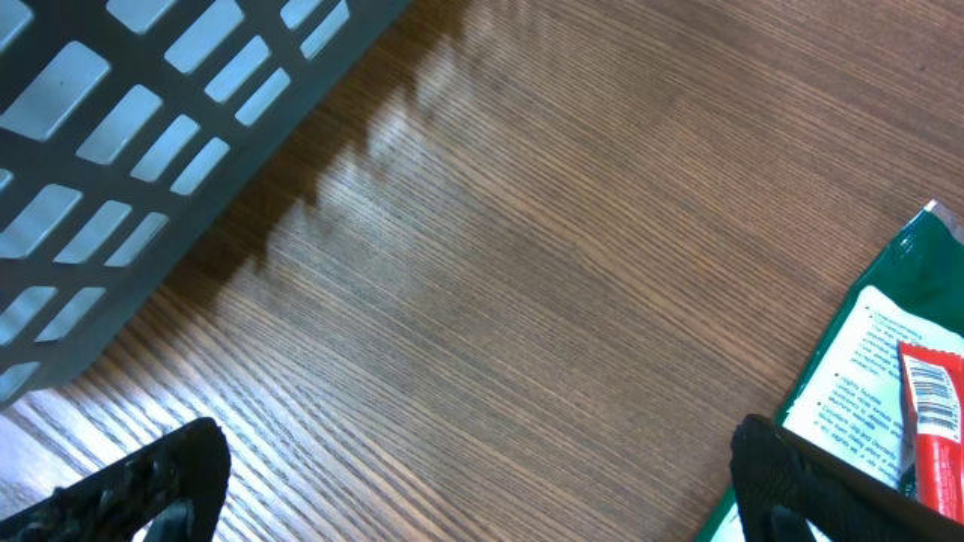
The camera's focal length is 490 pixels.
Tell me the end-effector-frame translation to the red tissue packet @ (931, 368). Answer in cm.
Right by 18.7 cm, then down by 5.2 cm, then forward by 9.3 cm.
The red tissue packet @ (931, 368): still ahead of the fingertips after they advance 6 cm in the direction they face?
Yes.
